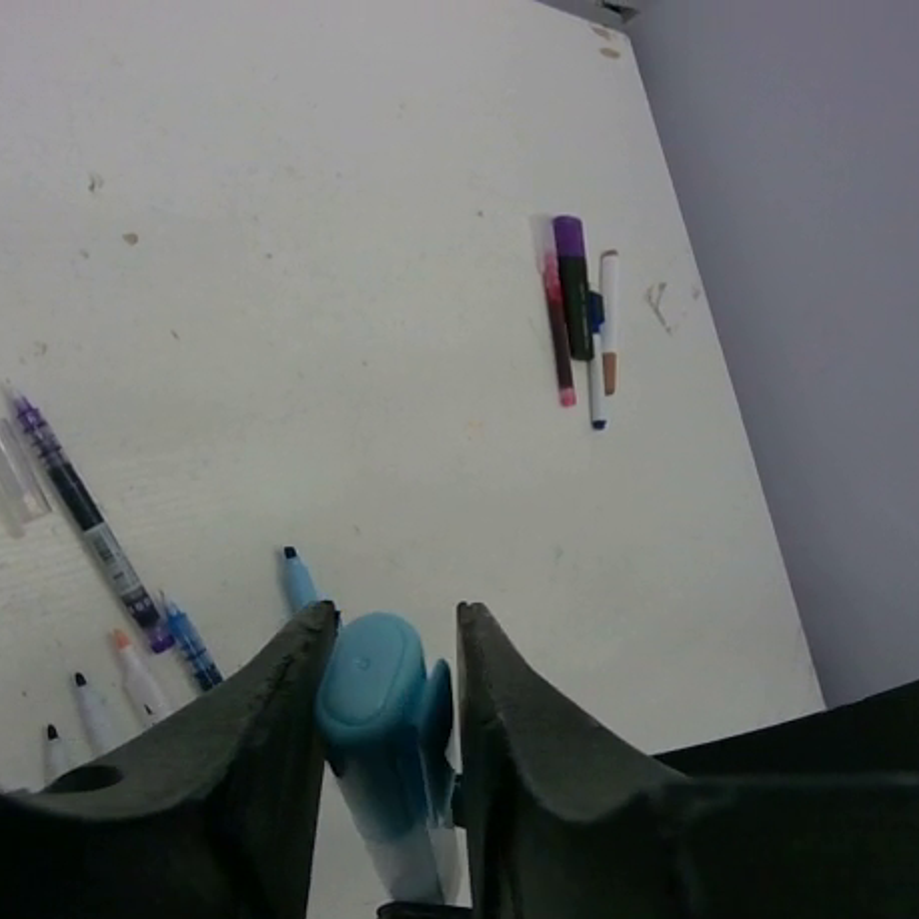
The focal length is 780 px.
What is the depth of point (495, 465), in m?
0.480
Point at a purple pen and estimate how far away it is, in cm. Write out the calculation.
Position in the image: (567, 229)
Edge pixels: (566, 218), (583, 359)
Size in pixels = sqrt((583 - 566)^2 + (359 - 218)^2) = 142 px
Actual size ≈ 10.5 cm
Distance from the camera = focal length * actual size / size in pixels = 780 * 10.5 / 142 = 57.7 cm
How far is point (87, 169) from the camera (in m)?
0.342
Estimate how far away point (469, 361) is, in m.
0.483
